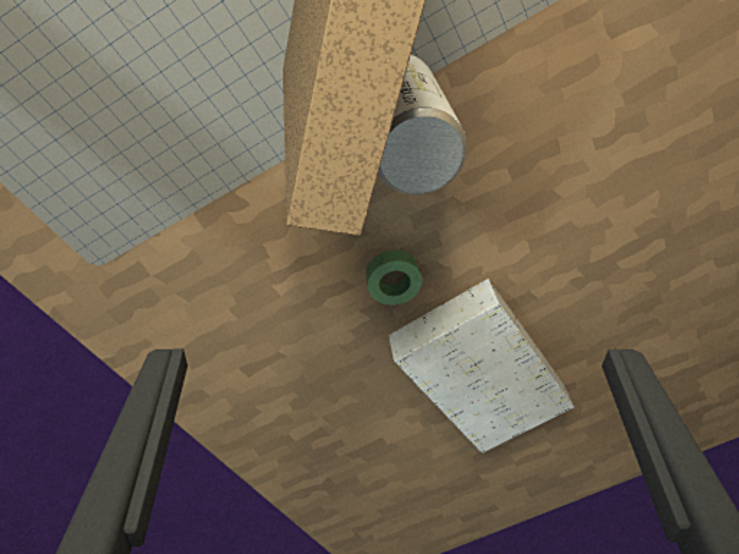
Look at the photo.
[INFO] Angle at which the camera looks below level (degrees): 52°
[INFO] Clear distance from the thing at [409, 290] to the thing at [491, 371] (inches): 1.7 inches
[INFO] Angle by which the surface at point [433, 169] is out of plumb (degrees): 90°
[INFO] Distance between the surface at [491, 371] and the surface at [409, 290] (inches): 5.5 inches
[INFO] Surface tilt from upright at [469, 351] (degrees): 90°
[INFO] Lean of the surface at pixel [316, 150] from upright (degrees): 90°
